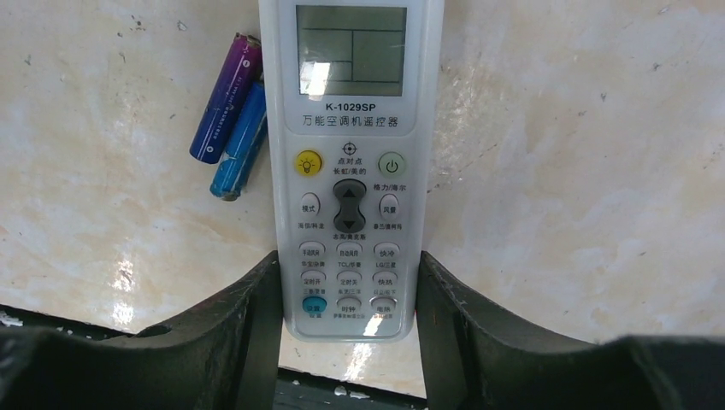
Can you estimate how far the remote control located at (350, 53) is from the battery located at (243, 63)? Measure in inches.
Answer:
1.4 in
width of the battery located at (243, 63)? Measure in inches.
Answer:
0.4 in
How long would the battery located at (243, 63) be if I held it up to a ruler? Measure in inches.
Answer:
1.7 in
In this picture, how far from the camera is the battery located at (243, 63)? Measure in inches.
Answer:
4.5 in
